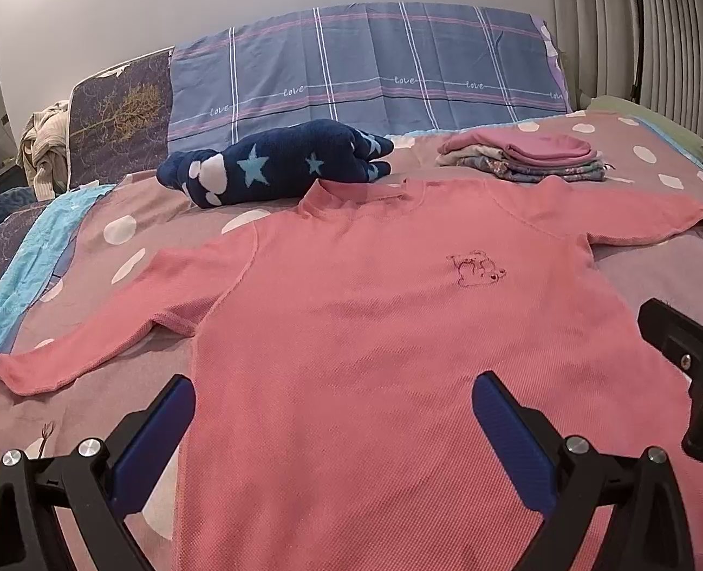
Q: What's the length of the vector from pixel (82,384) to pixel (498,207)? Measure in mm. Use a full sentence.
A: Going straight from pixel (82,384) to pixel (498,207) covers 486 millimeters.
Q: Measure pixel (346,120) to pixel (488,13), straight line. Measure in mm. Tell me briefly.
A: Straight-line distance, pixel (346,120) to pixel (488,13): 779 millimeters.
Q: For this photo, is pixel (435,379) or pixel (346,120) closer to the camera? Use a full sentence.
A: Depth-wise, of pixel (435,379) and pixel (346,120), the nearer is pixel (435,379).
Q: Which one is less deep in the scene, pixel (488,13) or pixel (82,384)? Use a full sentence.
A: Between pixel (82,384) and pixel (488,13), the nearer to the camera turns out to be pixel (82,384).
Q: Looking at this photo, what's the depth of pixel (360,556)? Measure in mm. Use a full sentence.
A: Along the camera's viewing axis, pixel (360,556) is 126 millimeters out.
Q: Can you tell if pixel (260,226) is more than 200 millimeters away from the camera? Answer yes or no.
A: Yes
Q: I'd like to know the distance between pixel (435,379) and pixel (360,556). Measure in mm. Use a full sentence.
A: Measured in 3D, the distance from pixel (435,379) to pixel (360,556) is 120 millimeters.
